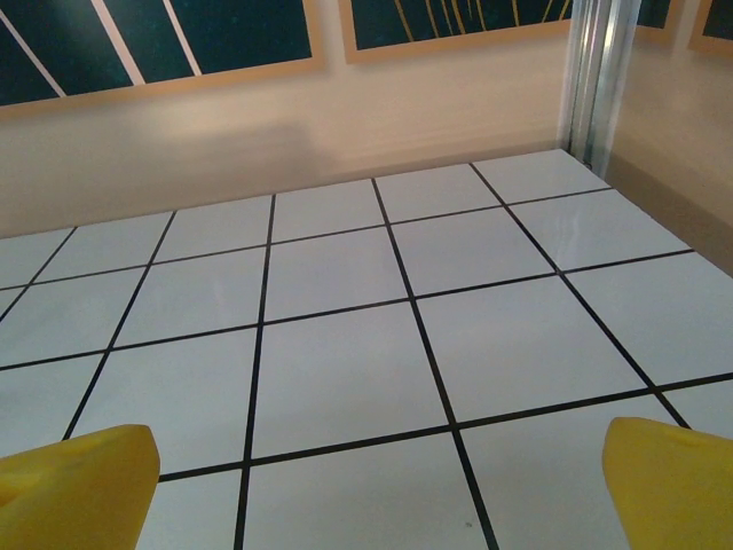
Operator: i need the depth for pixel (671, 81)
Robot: I'd estimate 36.8 centimeters.
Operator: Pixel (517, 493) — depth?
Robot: It's 18.7 centimeters away.
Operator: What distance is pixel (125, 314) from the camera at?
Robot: It's roughly 32.1 centimeters from the lens.
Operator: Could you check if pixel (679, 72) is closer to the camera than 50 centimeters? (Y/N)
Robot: Y
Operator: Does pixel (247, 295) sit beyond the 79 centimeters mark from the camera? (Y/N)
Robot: N
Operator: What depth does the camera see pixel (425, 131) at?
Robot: I'd estimate 46.7 centimeters.
